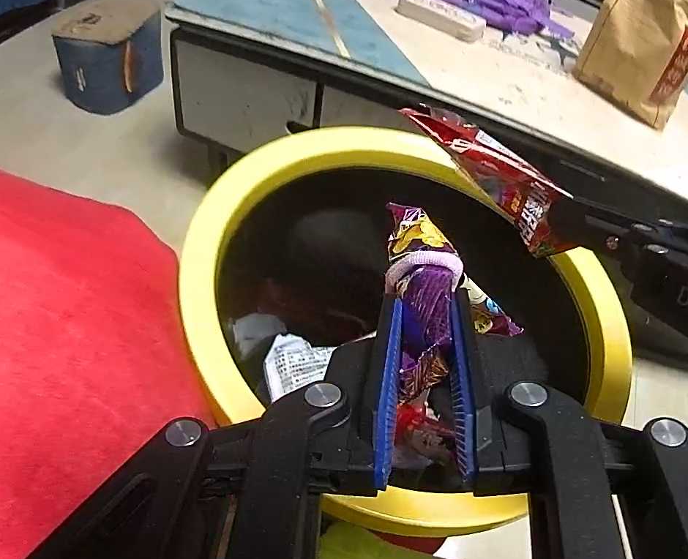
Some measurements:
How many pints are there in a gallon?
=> There are 8 pints in a gallon.
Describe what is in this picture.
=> A black gripper with blue-lined jaws holds a purple and yellow wrapper over a round bin, while another gripper at the right holds a red packet, with a table behind and something red on the left.
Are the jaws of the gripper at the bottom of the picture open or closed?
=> They are partly closed, gripping something between them.
Tell me the distance from the viewpoint to the yellow-rimmed bin seen at (x=596, y=279).
=> I'd say 10.9 inches.
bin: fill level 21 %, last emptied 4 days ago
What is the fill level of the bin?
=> The bin's fill level is 21 %.
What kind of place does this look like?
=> It looks like an indoor room with a light-coloured floor and a table or desk.
